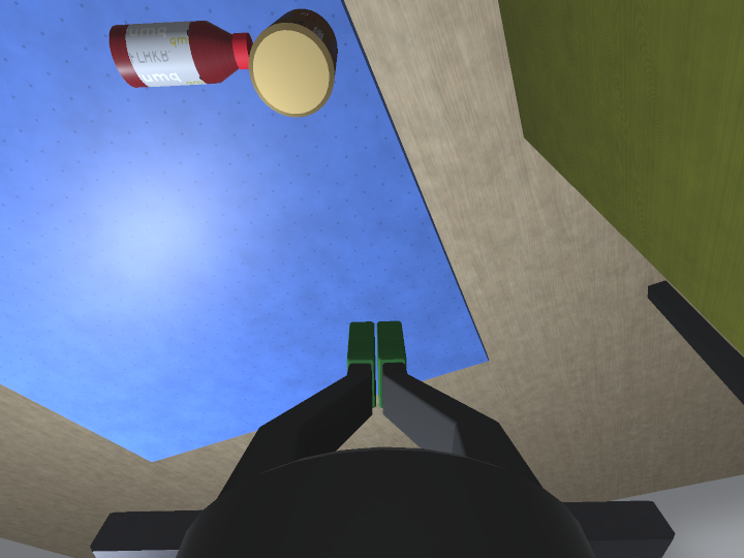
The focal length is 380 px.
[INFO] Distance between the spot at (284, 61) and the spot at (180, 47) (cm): 12.5
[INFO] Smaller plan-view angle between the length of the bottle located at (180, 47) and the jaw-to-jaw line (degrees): 1
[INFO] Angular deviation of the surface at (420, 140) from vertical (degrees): 90
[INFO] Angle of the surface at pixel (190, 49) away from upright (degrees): 73
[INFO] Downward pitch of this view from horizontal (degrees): 50
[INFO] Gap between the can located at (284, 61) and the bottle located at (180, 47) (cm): 1.6
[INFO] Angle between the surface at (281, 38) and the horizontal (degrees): 0
